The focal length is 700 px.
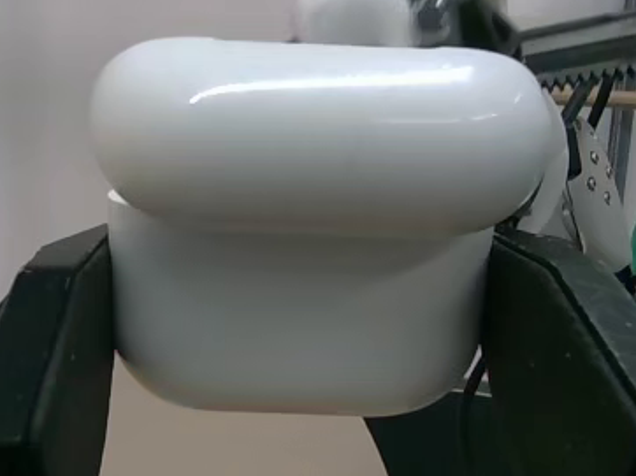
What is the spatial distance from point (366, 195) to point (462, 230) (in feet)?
0.042

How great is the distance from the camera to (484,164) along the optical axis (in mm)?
76

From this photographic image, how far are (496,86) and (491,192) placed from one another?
0.038 feet

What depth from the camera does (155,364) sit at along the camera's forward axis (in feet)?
0.299

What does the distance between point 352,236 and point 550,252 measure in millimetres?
25

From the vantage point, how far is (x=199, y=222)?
80 millimetres

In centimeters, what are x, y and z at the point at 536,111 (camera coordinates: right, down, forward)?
(2.4, -1.4, 7.9)

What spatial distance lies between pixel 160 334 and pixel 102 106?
1.23 inches

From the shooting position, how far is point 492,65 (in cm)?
7.9

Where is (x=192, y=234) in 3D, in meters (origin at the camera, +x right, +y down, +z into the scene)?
(-0.016, 0.000, 0.085)

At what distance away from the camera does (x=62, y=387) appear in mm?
64

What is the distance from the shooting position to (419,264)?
0.089 meters

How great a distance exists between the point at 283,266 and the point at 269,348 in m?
0.012

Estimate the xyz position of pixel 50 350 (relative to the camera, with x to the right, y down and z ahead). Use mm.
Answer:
(-26, 11, 65)

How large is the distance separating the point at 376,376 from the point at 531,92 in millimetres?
40

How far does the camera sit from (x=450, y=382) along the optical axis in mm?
95

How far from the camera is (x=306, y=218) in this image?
79 mm

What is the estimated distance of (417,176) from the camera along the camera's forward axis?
0.076m
